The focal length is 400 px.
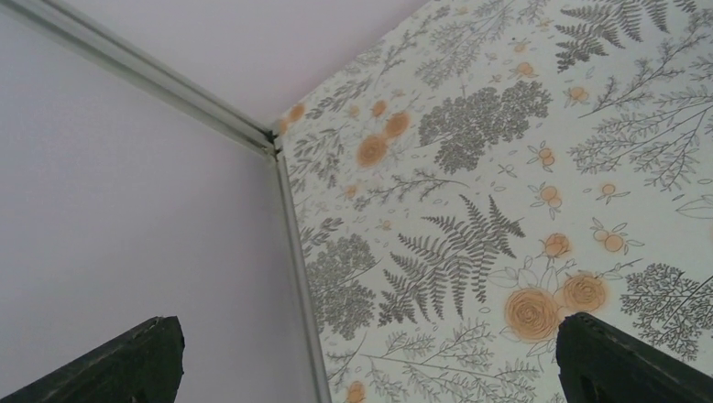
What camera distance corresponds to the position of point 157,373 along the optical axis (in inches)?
3.36

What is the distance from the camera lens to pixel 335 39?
20.21 inches

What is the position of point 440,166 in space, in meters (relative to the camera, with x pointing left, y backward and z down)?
(-0.084, -0.396, -0.035)

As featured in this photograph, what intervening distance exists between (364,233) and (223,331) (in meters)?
0.171

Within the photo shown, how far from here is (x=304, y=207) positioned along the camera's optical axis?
0.486 m

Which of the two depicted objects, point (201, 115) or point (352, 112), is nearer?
point (352, 112)

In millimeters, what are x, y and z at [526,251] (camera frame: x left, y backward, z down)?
(-139, -322, 41)

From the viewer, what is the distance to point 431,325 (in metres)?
0.347

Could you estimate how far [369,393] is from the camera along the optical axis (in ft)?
1.179

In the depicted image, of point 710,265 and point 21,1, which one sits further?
point 21,1

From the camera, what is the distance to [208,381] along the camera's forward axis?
13.97 inches

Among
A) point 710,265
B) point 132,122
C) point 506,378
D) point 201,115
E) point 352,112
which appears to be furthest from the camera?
point 201,115

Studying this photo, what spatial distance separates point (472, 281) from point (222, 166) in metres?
0.347

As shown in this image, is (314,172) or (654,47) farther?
(314,172)

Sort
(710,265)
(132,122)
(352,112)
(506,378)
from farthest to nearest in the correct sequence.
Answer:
(352,112) → (132,122) → (506,378) → (710,265)

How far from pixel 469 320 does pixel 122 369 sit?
0.299 metres

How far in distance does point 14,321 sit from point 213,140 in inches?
12.36

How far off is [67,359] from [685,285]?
16.58 inches

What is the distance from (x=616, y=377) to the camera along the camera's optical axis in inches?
2.84

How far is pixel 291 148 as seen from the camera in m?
0.537

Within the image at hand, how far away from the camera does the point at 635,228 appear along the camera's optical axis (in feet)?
0.930

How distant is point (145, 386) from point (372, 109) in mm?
425

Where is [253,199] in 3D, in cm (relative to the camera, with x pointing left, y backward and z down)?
(13.9, -53.6, -0.3)
